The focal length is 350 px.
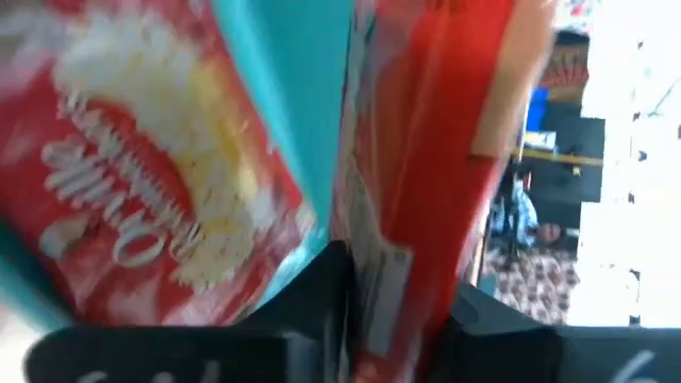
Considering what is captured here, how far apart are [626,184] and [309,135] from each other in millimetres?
3281

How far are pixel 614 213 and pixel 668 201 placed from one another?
0.36 m

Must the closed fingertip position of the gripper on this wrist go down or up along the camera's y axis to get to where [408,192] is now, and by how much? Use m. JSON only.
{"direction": "up", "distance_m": 0.019}

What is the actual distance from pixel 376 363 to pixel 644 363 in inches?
2.06

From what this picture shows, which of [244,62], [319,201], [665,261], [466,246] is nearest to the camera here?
[466,246]

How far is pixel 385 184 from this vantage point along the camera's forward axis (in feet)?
0.20

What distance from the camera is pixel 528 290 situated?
265.3cm

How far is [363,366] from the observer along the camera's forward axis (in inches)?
3.14

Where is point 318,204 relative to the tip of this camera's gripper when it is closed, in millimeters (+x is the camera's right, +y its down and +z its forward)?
(-26, -10, 154)

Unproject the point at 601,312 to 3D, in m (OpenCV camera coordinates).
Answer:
(1.924, 0.875, 2.503)

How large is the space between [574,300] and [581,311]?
8.6 centimetres

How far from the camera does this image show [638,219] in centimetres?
254.9

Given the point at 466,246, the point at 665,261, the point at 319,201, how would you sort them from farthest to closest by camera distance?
the point at 665,261
the point at 319,201
the point at 466,246

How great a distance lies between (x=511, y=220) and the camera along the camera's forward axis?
264.3cm

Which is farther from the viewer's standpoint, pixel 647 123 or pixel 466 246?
pixel 647 123

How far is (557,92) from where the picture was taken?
3.85m

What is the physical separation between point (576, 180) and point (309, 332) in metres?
2.90

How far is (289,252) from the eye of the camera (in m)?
0.22

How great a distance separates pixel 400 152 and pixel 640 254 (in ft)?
10.87

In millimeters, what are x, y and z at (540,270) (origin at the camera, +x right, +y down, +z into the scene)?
(1545, 599, 2638)

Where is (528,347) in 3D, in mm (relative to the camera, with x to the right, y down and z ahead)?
(25, 20, 45)

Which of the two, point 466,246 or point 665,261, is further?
point 665,261

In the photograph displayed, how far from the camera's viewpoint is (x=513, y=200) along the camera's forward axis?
261.5cm

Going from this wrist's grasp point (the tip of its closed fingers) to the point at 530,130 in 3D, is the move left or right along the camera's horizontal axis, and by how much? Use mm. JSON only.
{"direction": "right", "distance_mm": 1434}

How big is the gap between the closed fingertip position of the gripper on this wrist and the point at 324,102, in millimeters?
136

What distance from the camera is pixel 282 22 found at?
7.73 inches

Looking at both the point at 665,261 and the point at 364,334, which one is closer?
the point at 364,334
